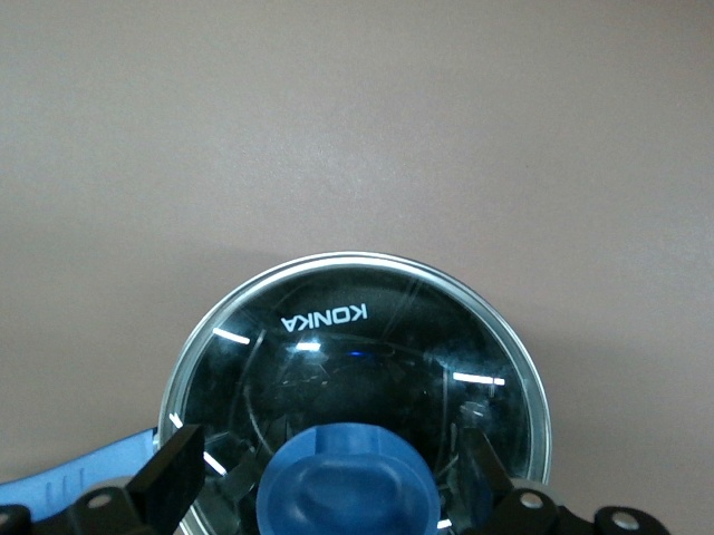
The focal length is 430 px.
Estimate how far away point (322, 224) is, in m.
0.271
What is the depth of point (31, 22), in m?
0.267
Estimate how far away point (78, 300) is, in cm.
28.0
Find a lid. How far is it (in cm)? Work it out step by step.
Pixel: (370, 339)
Endpoints: (164, 395), (542, 391)
Apparent size = sqrt((542 - 164)^2 + (395 - 391)^2) = 378 px
Actual size: about 16.6 cm
Distance from the camera = focal length * actual size / apparent size = 430 * 16.6 / 378 = 18.9 cm
